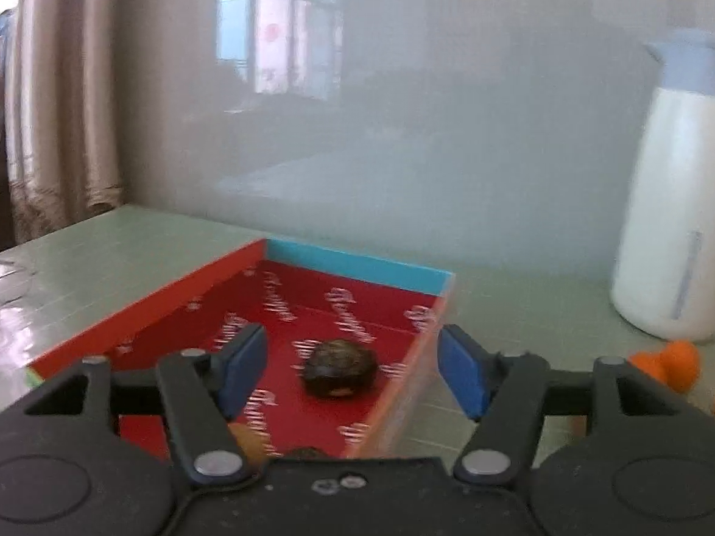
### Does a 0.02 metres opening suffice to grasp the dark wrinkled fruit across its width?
no

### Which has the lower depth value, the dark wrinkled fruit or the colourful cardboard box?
dark wrinkled fruit

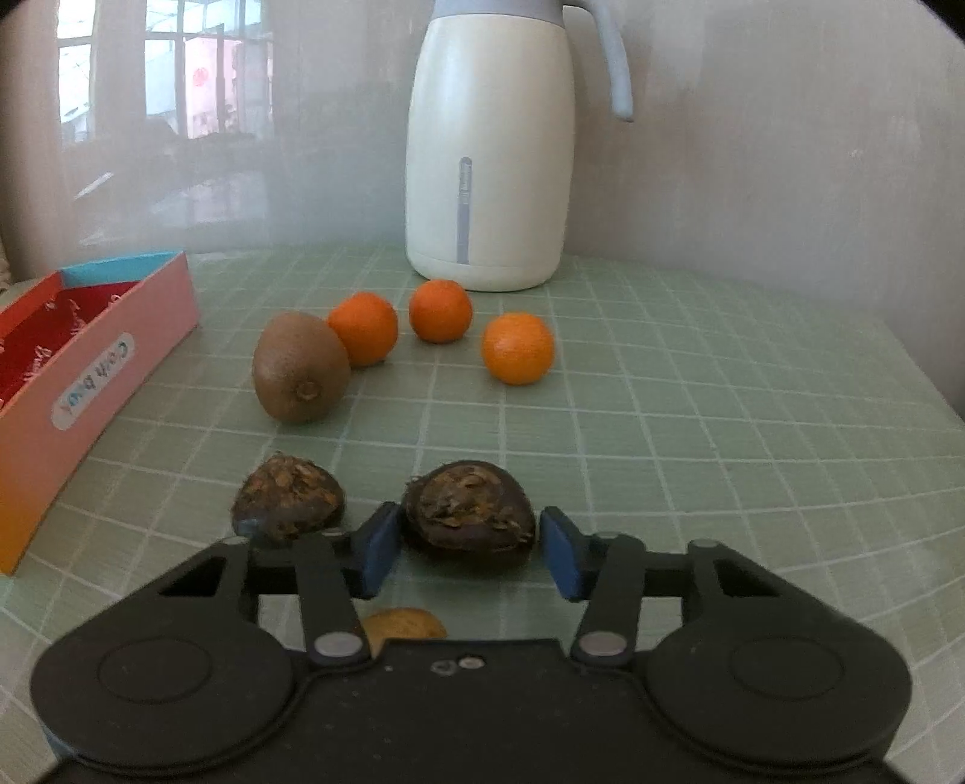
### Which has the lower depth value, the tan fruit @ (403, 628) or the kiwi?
tan fruit

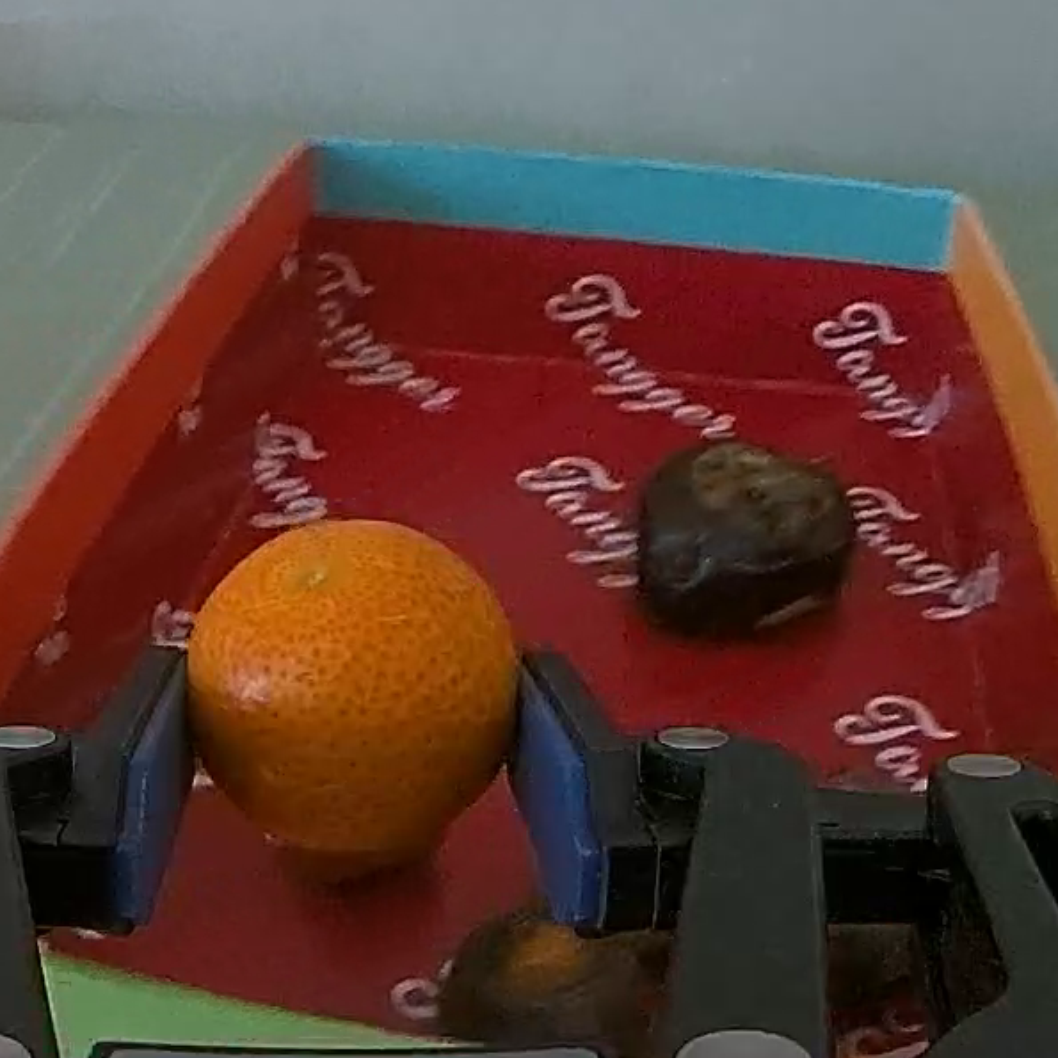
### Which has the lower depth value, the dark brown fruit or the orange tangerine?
orange tangerine

